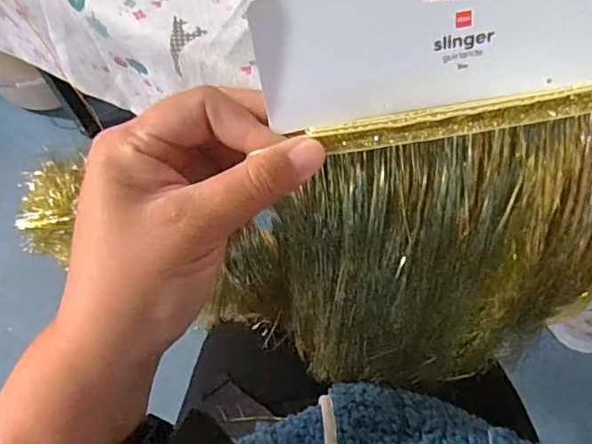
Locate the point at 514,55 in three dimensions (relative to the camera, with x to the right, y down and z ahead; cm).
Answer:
(8.7, -6.7, 21.3)

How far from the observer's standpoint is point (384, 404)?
30.9 cm

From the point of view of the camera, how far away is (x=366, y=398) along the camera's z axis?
0.310 m

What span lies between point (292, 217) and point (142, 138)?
0.130 m

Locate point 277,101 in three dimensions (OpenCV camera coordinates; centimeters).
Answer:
(-0.8, -4.9, 21.2)

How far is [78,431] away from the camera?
0.718 ft

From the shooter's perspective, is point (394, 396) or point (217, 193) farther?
point (394, 396)

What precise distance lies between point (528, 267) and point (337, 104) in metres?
0.135

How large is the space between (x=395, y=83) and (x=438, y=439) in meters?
0.200

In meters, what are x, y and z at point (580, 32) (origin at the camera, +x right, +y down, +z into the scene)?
(0.111, -0.074, 0.208)

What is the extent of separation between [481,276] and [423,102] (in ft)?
0.372

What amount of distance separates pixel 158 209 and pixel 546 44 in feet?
0.541

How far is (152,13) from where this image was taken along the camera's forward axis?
0.383 metres

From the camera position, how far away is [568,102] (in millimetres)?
213

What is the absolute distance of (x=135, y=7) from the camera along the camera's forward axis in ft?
1.258

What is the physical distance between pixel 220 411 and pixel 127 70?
0.296m

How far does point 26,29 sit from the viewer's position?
473 mm

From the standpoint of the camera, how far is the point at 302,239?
0.325 metres

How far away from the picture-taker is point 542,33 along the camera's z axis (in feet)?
0.684
